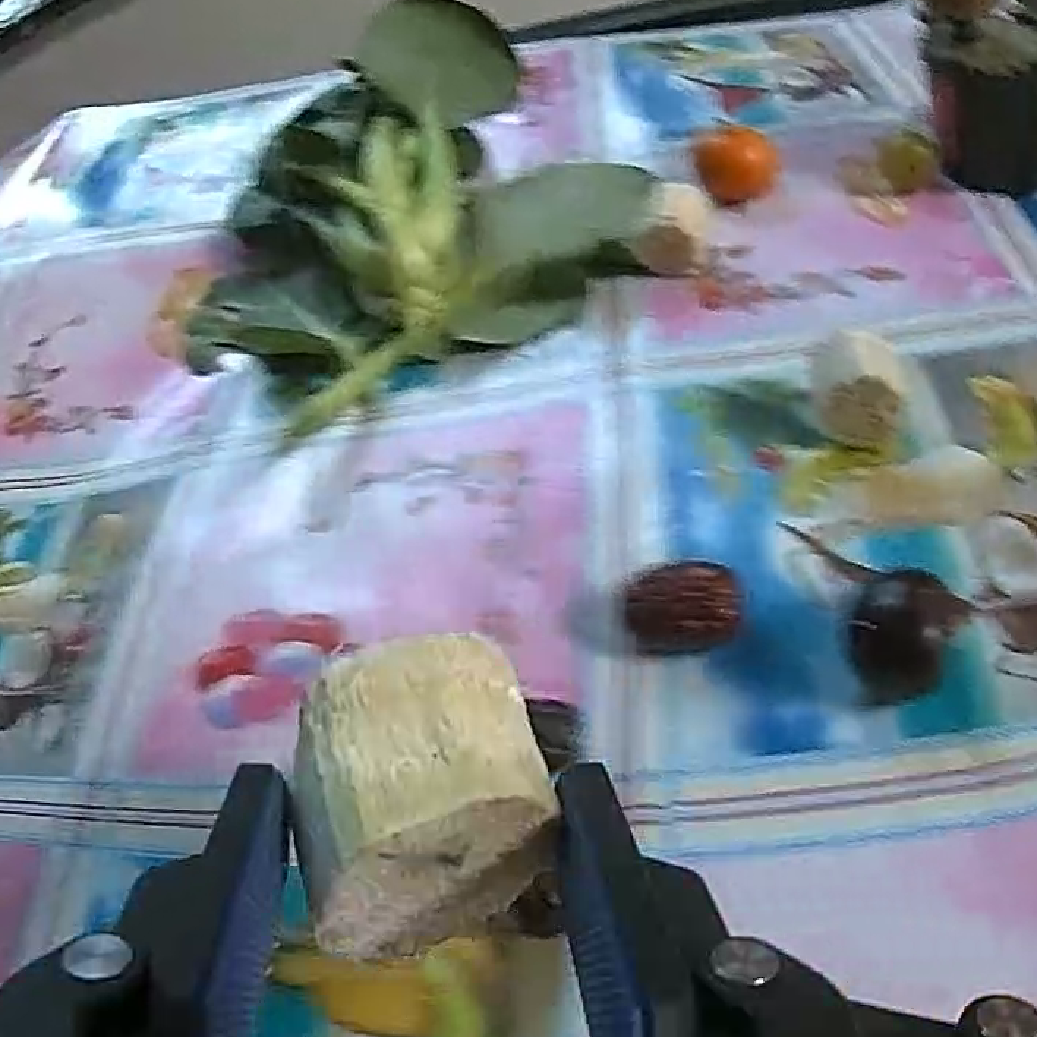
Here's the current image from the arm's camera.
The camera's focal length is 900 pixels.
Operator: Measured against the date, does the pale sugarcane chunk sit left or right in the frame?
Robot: left
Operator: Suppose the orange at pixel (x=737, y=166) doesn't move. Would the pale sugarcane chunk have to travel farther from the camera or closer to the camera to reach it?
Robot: farther
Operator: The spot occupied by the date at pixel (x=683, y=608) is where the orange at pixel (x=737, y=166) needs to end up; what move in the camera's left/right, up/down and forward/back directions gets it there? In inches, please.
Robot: 2.2 left, 5.8 down, 3.7 back
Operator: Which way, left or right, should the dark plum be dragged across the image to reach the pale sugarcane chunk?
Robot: left
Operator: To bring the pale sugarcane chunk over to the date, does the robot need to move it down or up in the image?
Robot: up
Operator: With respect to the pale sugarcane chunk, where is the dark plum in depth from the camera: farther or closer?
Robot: farther
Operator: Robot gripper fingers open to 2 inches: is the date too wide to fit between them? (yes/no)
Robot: No.
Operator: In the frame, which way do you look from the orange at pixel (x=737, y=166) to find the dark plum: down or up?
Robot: down
